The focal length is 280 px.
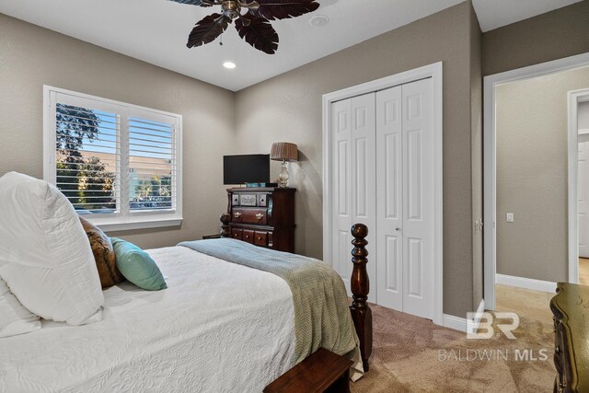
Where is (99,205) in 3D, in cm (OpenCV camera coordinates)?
(-223, 11, 317)

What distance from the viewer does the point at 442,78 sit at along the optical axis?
8.34ft

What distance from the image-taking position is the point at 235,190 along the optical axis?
373cm

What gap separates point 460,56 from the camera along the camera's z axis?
8.05 feet

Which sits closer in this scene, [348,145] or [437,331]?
[437,331]

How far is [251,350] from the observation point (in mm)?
1224

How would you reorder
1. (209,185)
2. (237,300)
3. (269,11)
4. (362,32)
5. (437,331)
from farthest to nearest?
1. (209,185)
2. (362,32)
3. (437,331)
4. (269,11)
5. (237,300)

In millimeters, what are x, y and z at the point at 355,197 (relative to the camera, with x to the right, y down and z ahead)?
(708, 11, 3201)

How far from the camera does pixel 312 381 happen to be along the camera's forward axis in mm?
1252

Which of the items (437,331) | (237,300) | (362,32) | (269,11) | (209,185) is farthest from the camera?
(209,185)

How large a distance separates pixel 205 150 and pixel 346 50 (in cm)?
241

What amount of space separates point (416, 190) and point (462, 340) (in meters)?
1.33

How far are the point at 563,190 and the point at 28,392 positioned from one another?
185 inches

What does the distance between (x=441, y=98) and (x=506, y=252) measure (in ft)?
8.14

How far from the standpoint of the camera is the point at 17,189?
1.01m

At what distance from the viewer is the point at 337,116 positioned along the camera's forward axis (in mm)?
3334

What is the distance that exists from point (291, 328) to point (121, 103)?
131 inches

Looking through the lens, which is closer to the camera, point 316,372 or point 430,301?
point 316,372

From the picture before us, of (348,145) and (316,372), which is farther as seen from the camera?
(348,145)

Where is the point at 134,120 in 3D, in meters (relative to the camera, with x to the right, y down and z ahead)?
(-1.99, -0.95, 3.45)

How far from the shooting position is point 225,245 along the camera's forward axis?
2.24m

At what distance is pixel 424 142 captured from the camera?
8.75 feet

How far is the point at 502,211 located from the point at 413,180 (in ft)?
6.28
